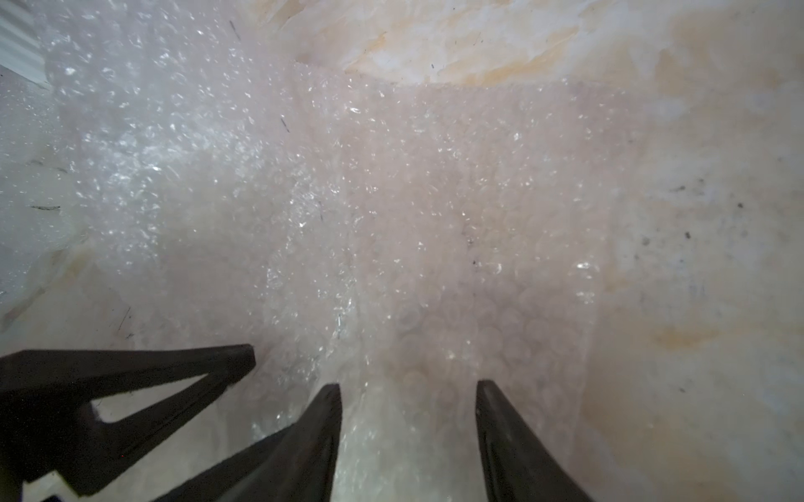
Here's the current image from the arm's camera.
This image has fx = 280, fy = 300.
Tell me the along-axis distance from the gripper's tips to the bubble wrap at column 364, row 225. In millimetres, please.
roughly 84 millimetres
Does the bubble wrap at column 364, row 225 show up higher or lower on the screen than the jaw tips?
higher
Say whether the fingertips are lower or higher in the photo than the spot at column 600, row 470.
higher
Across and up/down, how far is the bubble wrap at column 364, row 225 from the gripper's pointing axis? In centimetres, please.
left: 2.4 centimetres, then up: 2.7 centimetres
